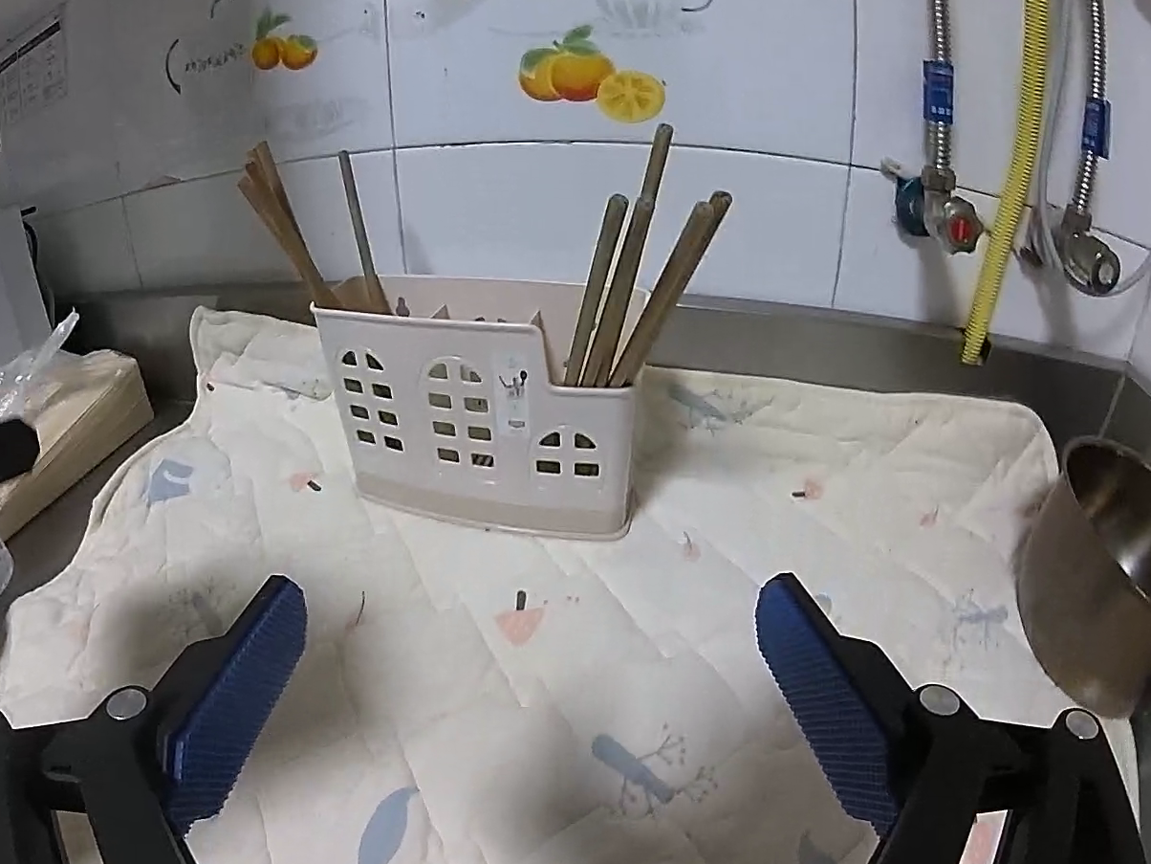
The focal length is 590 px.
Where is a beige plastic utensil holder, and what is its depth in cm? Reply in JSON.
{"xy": [457, 422], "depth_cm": 33.6}
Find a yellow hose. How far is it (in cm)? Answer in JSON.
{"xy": [1009, 215], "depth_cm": 29.3}
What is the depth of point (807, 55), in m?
0.301
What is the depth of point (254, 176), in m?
0.277
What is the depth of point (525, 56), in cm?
34.8
